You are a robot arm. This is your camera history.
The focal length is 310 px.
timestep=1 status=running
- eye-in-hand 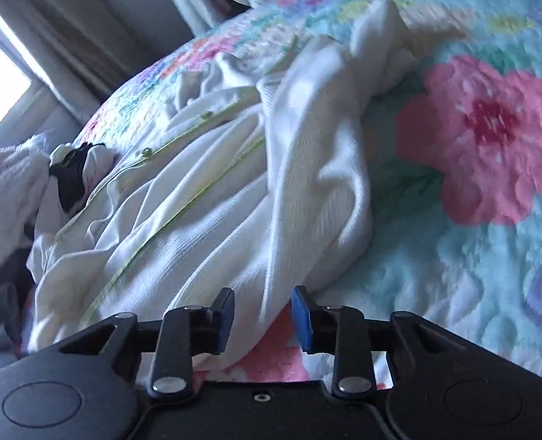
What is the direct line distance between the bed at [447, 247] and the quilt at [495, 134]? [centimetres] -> My estimate is 11.1 cm.
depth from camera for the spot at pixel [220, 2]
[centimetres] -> The depth is 93.6 cm.
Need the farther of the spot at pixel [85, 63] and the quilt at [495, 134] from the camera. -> Farther: the spot at pixel [85, 63]
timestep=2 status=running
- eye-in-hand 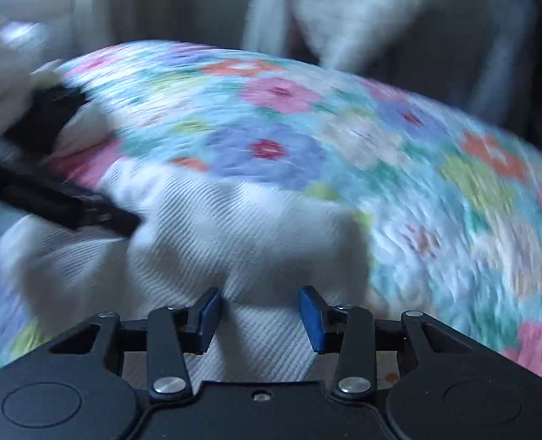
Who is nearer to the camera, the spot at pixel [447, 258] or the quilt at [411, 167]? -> The spot at pixel [447, 258], it seems.
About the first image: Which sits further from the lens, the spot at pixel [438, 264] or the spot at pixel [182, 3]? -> The spot at pixel [182, 3] is farther.
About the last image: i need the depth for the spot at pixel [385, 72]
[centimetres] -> Maybe 95.3 cm.
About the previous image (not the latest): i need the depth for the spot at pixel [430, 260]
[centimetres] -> It's about 17.5 cm away.
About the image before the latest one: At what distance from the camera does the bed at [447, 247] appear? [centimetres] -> 17.5 cm from the camera.
